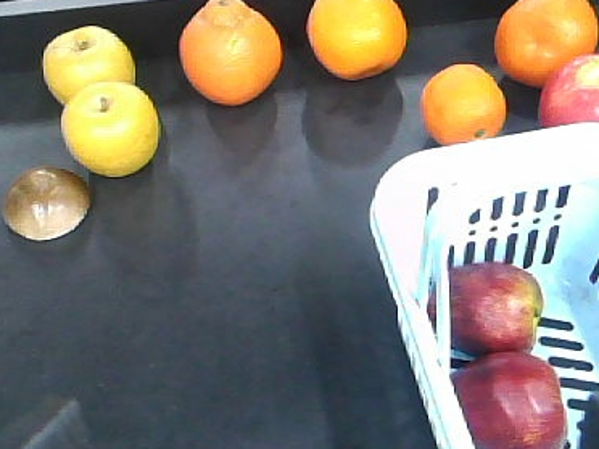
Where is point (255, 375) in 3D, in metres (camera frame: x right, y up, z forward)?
(-0.033, -0.112, 0.588)

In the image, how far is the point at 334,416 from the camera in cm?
56.4

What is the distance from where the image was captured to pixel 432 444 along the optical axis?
54.6 centimetres

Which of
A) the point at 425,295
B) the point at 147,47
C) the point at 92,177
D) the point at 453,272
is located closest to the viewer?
the point at 425,295

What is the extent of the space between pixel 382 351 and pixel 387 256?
0.470ft

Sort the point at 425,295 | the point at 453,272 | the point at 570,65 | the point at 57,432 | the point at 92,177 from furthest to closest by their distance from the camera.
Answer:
the point at 92,177 → the point at 570,65 → the point at 453,272 → the point at 425,295 → the point at 57,432

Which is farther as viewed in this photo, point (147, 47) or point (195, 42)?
point (147, 47)

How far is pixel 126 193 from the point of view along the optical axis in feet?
2.34

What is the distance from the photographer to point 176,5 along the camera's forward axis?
30.96 inches

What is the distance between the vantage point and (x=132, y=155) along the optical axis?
69.4 cm

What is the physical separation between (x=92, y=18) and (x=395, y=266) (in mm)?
465

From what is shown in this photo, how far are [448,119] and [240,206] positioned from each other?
19.5cm

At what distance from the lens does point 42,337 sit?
62.0cm

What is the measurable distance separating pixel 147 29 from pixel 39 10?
9.9 cm

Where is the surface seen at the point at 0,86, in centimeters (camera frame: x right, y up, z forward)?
(-29.5, 13.7, 81.4)

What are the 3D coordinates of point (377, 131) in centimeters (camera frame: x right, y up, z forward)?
(7.4, 8.8, 74.9)

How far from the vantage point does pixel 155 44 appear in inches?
32.21

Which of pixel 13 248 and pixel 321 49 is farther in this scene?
pixel 321 49

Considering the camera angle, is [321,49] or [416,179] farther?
[321,49]

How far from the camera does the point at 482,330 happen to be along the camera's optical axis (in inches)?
21.30

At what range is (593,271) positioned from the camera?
0.60m

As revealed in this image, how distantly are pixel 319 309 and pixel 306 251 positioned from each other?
59 millimetres

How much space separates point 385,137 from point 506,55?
0.14m
